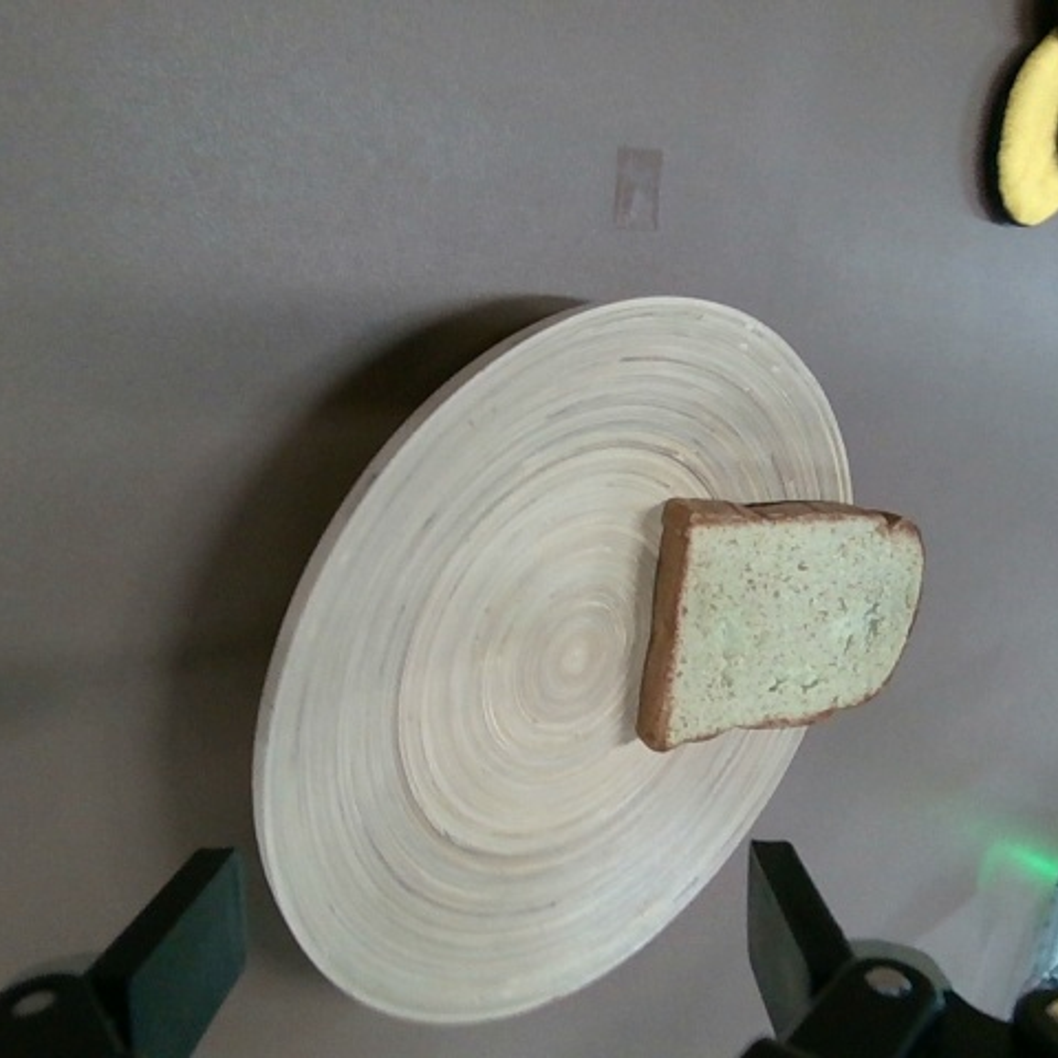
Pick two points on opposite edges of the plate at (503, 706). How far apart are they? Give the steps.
True span ≈ 28.7 cm
Edges: (356, 1000), (747, 316)
Span in pixels = sqrt((747 - 356)^2 + (1000 - 316)^2) = 788 px
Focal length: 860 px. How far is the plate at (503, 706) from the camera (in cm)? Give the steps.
Distance from the camera = focal length * true span / span in pixels = 860 * 28.7 / 788 = 31.3 cm
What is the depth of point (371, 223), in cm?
26.5
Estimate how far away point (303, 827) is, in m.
0.271
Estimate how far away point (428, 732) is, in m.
0.321
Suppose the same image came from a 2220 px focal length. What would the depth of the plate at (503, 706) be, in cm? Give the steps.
Distance from the camera = focal length * true span / span in pixels = 2220 * 28.7 / 788 = 80.9 cm
